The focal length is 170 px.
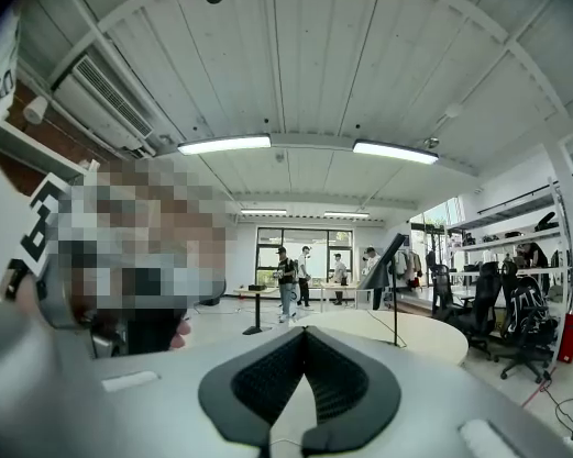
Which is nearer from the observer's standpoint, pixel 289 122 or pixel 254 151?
pixel 289 122

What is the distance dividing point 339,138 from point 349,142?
4.92 inches

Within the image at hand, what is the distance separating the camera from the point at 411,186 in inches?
103.61

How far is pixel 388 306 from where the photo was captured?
329.5cm

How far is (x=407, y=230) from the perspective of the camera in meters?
4.10

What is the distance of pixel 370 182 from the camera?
2.81m

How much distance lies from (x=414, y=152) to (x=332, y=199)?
2089 millimetres

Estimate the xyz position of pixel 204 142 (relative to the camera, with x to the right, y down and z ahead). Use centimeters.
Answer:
(-89.3, -93.7, 164.3)

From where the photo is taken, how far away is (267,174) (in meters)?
2.91

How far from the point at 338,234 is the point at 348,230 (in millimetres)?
318

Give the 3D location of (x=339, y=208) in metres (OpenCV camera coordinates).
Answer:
(1.309, -0.540, 4.012)

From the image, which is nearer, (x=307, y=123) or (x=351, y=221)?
(x=307, y=123)

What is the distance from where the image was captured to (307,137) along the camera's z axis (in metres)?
1.87

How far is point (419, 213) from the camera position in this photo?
3.21 meters

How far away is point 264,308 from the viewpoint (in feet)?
11.57

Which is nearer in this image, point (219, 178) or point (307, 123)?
point (307, 123)

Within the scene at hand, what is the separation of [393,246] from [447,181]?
3.12m
